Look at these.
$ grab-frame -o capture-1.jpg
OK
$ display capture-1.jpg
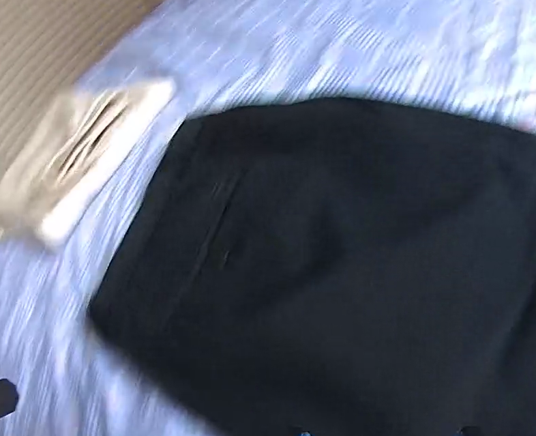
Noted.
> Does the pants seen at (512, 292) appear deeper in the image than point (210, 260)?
No.
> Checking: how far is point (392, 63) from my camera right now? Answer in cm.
From where the picture was taken, point (392, 63) is about 33.9 cm away.
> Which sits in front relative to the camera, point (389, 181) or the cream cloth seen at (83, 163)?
Between point (389, 181) and the cream cloth seen at (83, 163), the one that comes first in depth is point (389, 181).
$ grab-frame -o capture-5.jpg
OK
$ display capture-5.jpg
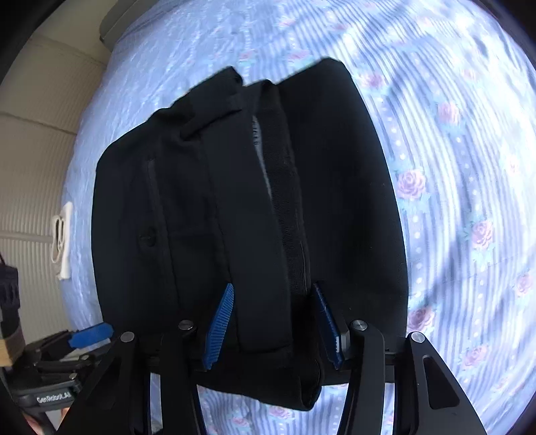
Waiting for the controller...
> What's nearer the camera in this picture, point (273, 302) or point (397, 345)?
Of point (273, 302) and point (397, 345), the lower depth value goes to point (397, 345).
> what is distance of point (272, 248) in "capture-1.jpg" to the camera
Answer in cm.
The camera's distance to point (272, 248) in "capture-1.jpg" comes out to 27.0 cm.
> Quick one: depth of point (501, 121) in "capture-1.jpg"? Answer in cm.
The picture puts point (501, 121) in "capture-1.jpg" at a depth of 25.6 cm.
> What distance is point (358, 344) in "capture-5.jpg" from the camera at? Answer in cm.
The z-distance from the camera to point (358, 344) in "capture-5.jpg" is 6.6 cm.
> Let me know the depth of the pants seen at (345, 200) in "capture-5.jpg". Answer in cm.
Looking through the camera, the pants seen at (345, 200) in "capture-5.jpg" is about 11.5 cm away.
